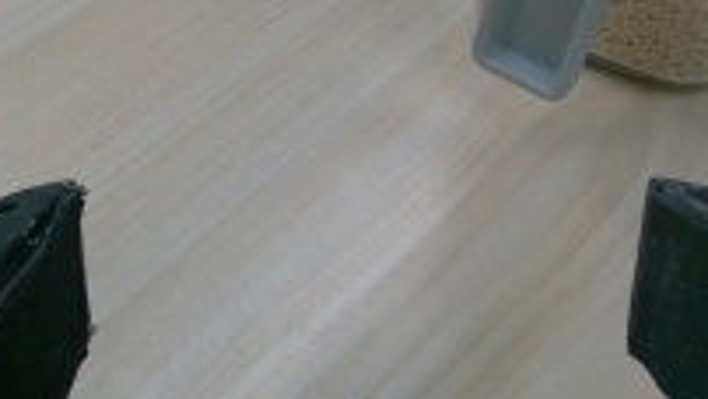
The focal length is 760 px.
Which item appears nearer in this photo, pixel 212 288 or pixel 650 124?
pixel 212 288

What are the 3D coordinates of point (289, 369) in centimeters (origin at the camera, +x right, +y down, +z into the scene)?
(-1.3, 3.2, 14.7)

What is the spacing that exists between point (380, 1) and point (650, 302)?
0.136 meters

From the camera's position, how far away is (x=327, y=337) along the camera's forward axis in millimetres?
151

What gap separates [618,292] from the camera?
0.523 feet

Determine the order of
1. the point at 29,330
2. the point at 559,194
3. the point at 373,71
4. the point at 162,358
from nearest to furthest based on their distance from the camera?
the point at 29,330 → the point at 162,358 → the point at 559,194 → the point at 373,71

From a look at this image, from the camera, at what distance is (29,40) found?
0.642 ft

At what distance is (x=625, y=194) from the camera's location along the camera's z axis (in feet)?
0.571

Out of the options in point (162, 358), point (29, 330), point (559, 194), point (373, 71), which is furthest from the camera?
point (373, 71)

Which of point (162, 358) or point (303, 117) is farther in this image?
point (303, 117)

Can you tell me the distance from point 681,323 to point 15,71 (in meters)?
0.166

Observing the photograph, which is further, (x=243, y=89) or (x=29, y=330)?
(x=243, y=89)

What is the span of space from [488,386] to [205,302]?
0.058 m

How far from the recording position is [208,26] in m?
0.201

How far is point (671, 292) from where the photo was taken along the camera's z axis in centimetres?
9.1

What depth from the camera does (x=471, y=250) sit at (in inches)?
6.46

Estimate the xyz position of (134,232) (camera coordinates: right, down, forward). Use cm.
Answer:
(-4.8, 0.7, 16.2)

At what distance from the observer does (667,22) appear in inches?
6.85

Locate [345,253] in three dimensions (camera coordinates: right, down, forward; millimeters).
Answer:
(-2, 11, 162)

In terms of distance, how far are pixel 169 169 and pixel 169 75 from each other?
31mm

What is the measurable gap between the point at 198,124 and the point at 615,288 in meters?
0.100

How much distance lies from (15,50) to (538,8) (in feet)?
0.434

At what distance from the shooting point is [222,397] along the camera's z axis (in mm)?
143
